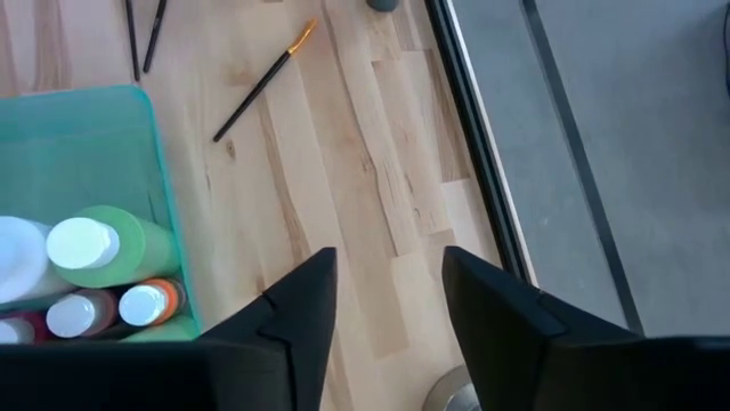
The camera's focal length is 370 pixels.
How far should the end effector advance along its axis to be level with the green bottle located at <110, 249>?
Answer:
The green bottle located at <110, 249> is 8.6 cm ahead.
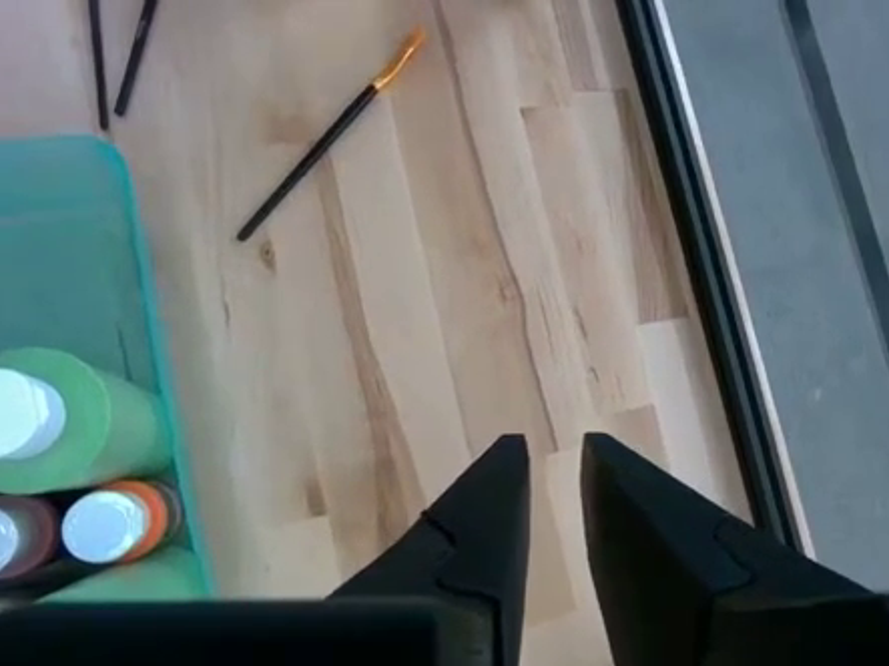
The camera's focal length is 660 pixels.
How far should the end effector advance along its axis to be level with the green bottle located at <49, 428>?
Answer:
The green bottle located at <49, 428> is 8.6 cm ahead.
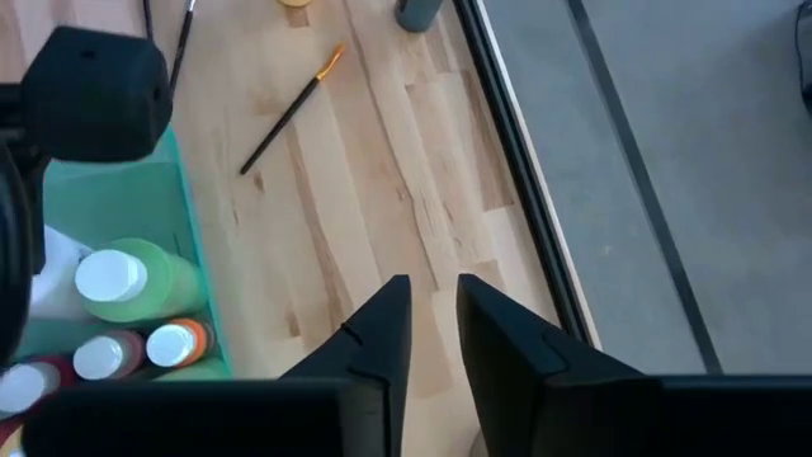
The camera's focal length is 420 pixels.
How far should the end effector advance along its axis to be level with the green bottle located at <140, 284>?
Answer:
The green bottle located at <140, 284> is 10.5 cm ahead.
